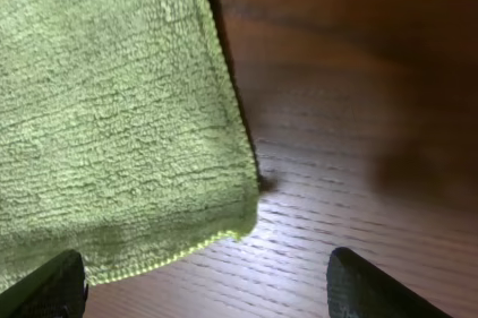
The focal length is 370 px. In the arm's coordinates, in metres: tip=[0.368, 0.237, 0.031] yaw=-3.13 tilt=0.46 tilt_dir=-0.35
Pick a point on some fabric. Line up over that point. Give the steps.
Fabric: at (44, 138)
Spot straight below the gripper: (237, 228)
Gap right in the picture ≈ -0.082 m
Gap up in the picture ≈ 0.022 m
Picture right, in the arm's axes = (cos(yaw), sin(yaw)) = (cos(-3.13), sin(-3.13)) = (-1.000, -0.012)
Picture up, in the arm's axes = (-sin(yaw), cos(yaw)) = (0.012, -1.000)
Move = gap right × picture right + gap up × picture up = -0.082 × (-1.000, -0.012) + 0.022 × (0.012, -1.000) = (0.082, -0.021) m
Target = tip + move = (0.368, 0.237) + (0.082, -0.021) = (0.450, 0.216) m
Distance to move = √(0.082² + (-0.021)²) = 0.085 m
Already lined up (within 0.02 m)? 0.085 ≥ 0.02, so no
